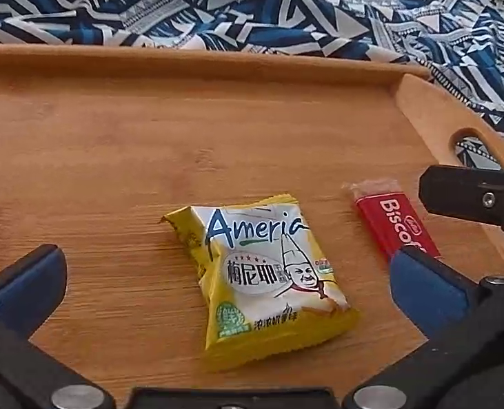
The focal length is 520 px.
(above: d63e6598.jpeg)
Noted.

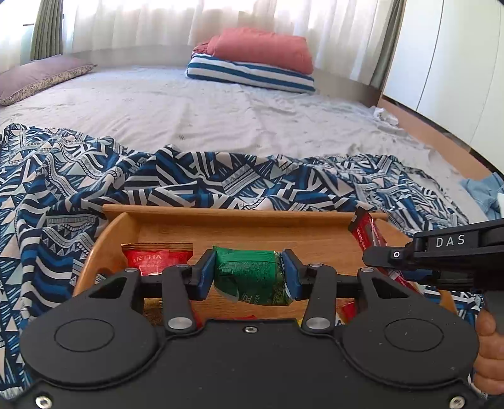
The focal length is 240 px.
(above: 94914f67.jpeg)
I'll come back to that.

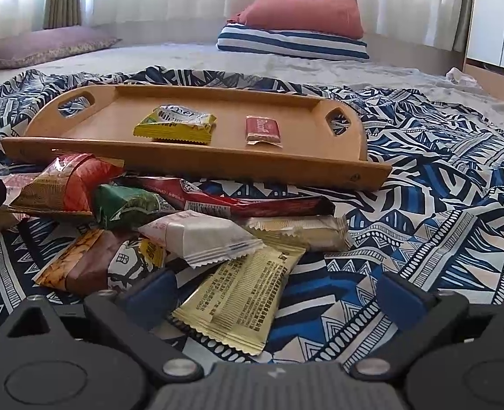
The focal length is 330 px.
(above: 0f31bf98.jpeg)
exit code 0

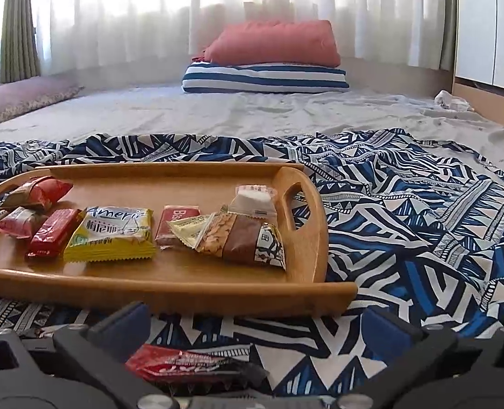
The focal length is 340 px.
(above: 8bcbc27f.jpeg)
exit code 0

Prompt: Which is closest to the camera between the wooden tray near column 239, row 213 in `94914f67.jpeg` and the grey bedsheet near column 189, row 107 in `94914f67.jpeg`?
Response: Depth-wise, of the wooden tray near column 239, row 213 in `94914f67.jpeg` and the grey bedsheet near column 189, row 107 in `94914f67.jpeg`, the nearer is the wooden tray.

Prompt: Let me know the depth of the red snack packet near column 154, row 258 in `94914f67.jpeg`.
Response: The depth of the red snack packet near column 154, row 258 in `94914f67.jpeg` is 6.5 in.

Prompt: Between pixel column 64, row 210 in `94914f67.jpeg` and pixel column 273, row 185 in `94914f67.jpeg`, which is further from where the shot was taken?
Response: Comparing pixel column 273, row 185 in `94914f67.jpeg` with pixel column 64, row 210 in `94914f67.jpeg`, the object at greater depth is pixel column 273, row 185 in `94914f67.jpeg`.

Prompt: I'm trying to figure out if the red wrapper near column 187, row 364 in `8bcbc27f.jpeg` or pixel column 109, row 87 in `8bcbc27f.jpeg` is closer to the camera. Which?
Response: Between the red wrapper near column 187, row 364 in `8bcbc27f.jpeg` and pixel column 109, row 87 in `8bcbc27f.jpeg`, the one that comes first in depth is the red wrapper near column 187, row 364 in `8bcbc27f.jpeg`.

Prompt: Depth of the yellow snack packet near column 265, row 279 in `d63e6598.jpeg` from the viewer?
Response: The z-distance from the camera to the yellow snack packet near column 265, row 279 in `d63e6598.jpeg` is 8.7 in.

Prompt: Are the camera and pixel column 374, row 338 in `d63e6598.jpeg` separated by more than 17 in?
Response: No

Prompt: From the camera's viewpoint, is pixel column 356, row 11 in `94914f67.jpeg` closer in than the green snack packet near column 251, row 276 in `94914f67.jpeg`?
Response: No

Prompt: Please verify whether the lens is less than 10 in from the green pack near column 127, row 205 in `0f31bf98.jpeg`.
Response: Yes

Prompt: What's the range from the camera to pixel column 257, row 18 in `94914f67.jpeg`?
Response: The camera is separated from pixel column 257, row 18 in `94914f67.jpeg` by 44.0 in.

